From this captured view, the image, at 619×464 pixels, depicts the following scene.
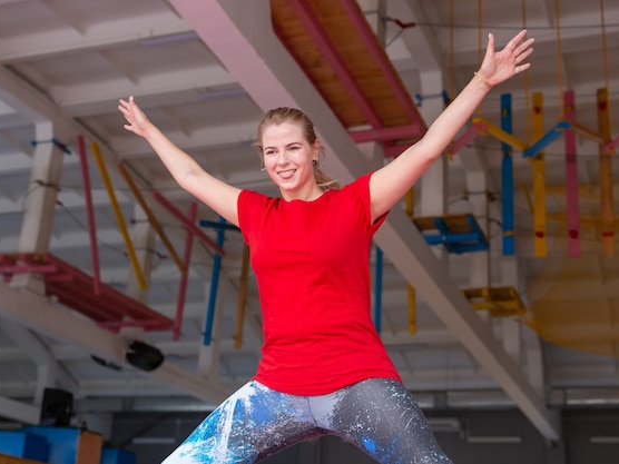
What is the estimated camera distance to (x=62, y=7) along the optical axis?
9.29m

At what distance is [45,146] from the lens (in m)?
10.6

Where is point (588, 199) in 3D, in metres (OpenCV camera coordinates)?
(2.99, -0.35, 10.05)

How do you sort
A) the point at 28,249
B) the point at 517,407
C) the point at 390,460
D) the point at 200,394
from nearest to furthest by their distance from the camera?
1. the point at 390,460
2. the point at 28,249
3. the point at 200,394
4. the point at 517,407

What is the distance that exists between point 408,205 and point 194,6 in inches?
193

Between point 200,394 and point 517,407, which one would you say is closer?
point 200,394

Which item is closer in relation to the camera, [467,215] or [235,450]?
[235,450]

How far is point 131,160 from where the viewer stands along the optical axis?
1239 centimetres

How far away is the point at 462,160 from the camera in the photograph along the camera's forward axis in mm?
11225

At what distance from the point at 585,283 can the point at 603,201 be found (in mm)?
1300

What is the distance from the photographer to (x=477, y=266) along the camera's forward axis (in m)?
10.9

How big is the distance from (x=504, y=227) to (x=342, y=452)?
368 inches

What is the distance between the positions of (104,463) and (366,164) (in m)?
8.80

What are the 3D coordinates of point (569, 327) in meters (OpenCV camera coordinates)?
(2.08, 0.77, 7.49)

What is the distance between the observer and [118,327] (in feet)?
36.3

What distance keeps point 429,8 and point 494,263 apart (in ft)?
18.1

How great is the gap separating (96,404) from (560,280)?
44.4 ft

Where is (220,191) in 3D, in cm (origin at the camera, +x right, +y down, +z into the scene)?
(-22, -10, 230)

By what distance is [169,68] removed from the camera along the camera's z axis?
33.4 feet

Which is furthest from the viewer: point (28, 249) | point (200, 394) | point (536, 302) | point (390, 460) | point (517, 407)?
point (517, 407)

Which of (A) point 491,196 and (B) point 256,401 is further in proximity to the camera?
(A) point 491,196

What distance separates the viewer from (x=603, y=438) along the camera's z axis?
16.1 metres

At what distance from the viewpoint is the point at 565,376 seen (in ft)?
53.2
